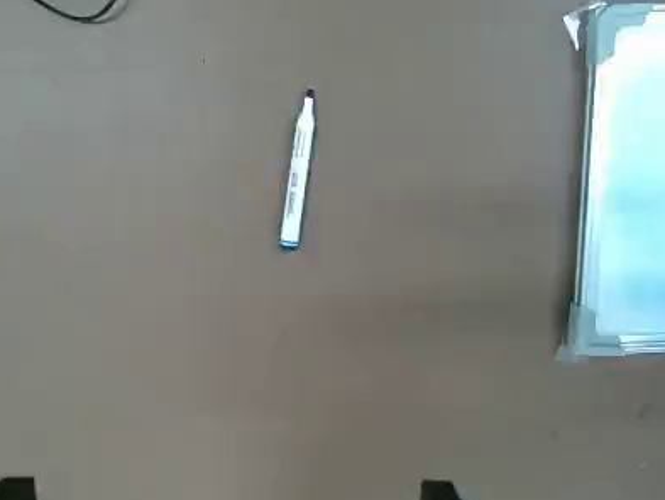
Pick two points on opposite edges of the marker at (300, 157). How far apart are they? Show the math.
Actual size ≈ 13.6 cm
Edges: (288, 250), (309, 92)
Size in pixels = √((309 − 288)² + (250 − 92)²) = 159 px
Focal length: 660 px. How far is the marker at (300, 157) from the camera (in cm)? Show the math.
Distance = focal length × actual size / size in pixels = 660 × 13.6 / 159 = 56.5 cm
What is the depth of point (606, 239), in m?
0.572
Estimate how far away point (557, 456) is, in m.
0.621
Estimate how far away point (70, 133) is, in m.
0.572
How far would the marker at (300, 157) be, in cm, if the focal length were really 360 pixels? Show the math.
Distance = focal length × actual size / size in pixels = 360 × 13.6 / 159 = 30.8 cm
